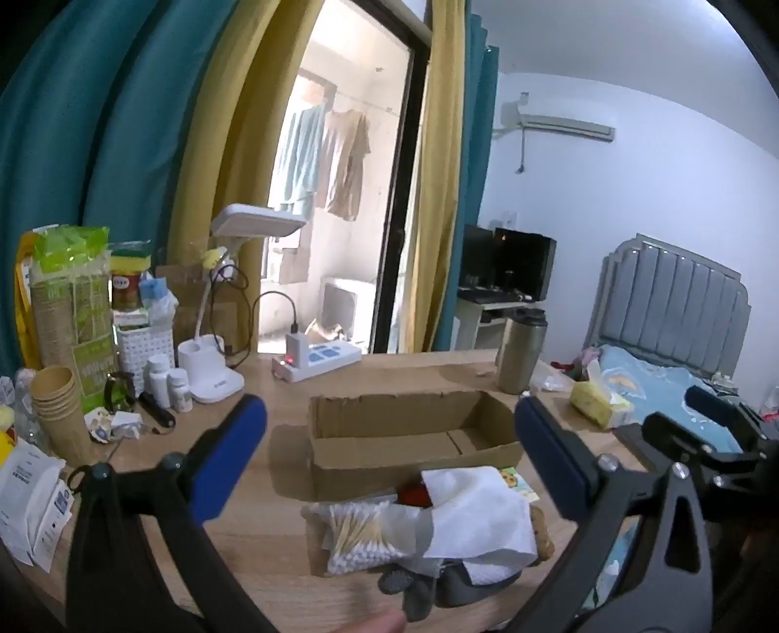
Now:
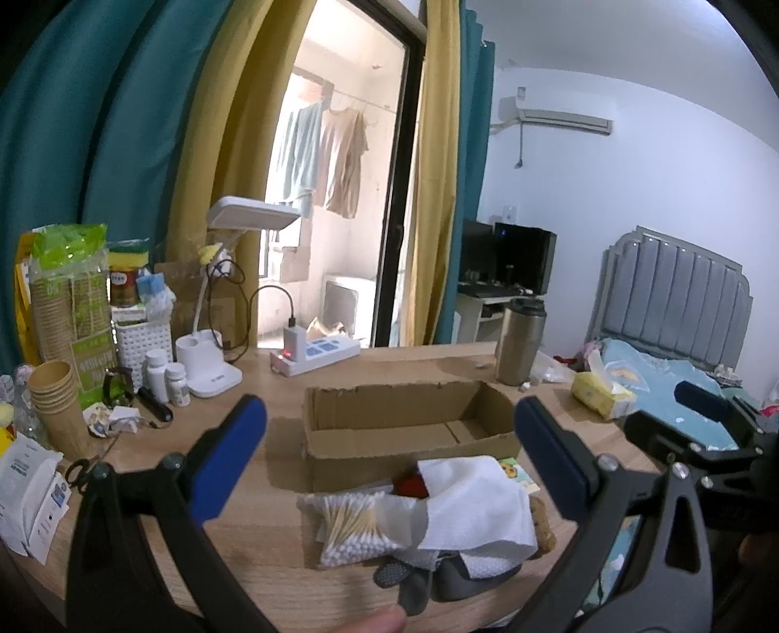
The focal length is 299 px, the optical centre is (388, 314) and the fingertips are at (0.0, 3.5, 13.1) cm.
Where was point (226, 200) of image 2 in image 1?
[232, 208]
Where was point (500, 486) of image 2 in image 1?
[502, 496]
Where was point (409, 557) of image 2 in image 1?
[413, 565]
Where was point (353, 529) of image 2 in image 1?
[359, 539]
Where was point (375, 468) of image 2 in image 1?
[380, 478]
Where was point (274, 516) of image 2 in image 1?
[281, 526]
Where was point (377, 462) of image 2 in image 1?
[381, 473]
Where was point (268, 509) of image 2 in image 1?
[275, 519]
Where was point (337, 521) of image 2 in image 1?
[343, 531]
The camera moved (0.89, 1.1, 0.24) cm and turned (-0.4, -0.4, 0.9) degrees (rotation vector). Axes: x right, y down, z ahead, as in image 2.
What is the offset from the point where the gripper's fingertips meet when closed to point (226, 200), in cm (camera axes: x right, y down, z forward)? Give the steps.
Match in image 1: (232, 208)
Lens distortion: too large to triangulate
Estimated depth: about 26.4 cm
Right of the camera: about -16.9 cm
Down from the camera: about -11.9 cm
From the fingertips = (right, down, depth) - fingertips = (-16.9, -11.9, 26.4) - (0.0, 3.5, 13.1) = (-16.9, -15.4, 13.3) cm
Would closing now pinch that exact spot? no
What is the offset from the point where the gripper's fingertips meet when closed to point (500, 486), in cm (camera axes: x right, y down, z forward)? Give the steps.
Match in image 1: (502, 496)
Lens distortion: too large to triangulate
Estimated depth: about 22.5 cm
Right of the camera: about 10.3 cm
Down from the camera: about 15.7 cm
From the fingertips = (right, down, depth) - fingertips = (10.3, 15.7, 22.5) - (0.0, 3.5, 13.1) = (10.3, 12.2, 9.4) cm
Would closing now pinch that exact spot? no
